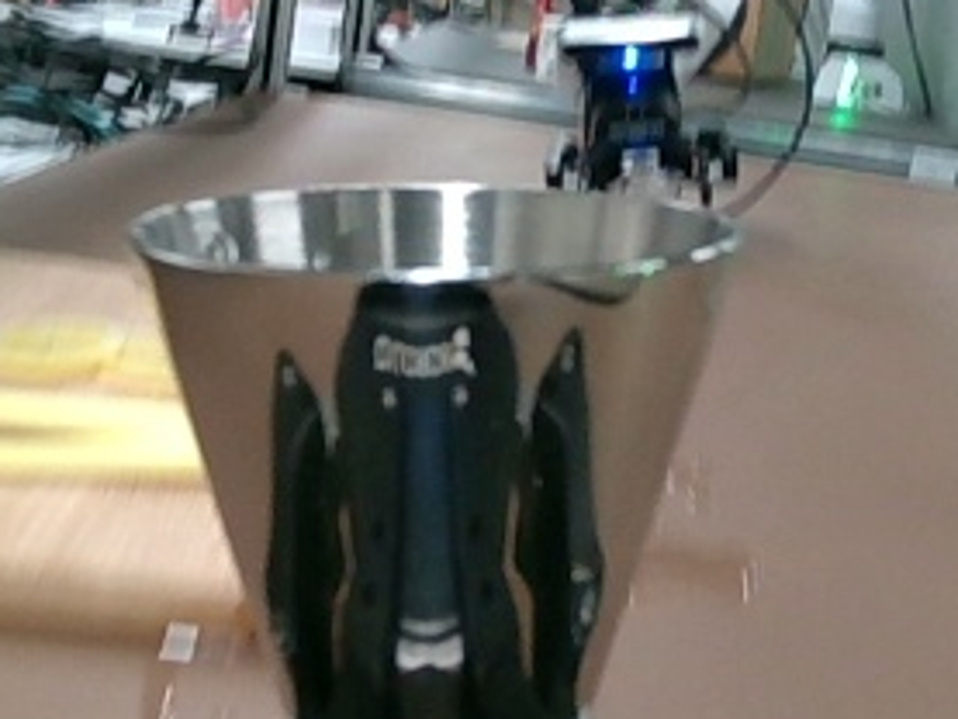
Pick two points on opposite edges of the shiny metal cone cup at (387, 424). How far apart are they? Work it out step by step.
Actual size ≈ 3.9 cm
Edge pixels: (190, 403), (668, 454)
Size in the image = √((668 − 190)² + (454 − 403)²) = 481 px
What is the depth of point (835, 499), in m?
0.54
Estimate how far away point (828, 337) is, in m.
0.81
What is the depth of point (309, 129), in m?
1.38
